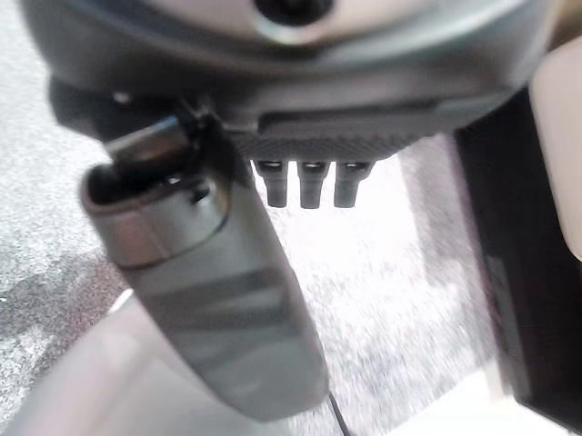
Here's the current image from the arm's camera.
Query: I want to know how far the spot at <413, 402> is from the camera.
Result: 62.8 centimetres
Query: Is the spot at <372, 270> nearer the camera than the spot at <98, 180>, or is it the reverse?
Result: the spot at <98, 180>
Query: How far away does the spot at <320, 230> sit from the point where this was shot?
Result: 58.8 centimetres
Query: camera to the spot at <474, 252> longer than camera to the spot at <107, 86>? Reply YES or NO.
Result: YES
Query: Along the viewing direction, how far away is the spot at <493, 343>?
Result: 68.3 centimetres
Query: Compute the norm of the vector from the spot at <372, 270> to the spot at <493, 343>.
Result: 38.0 centimetres
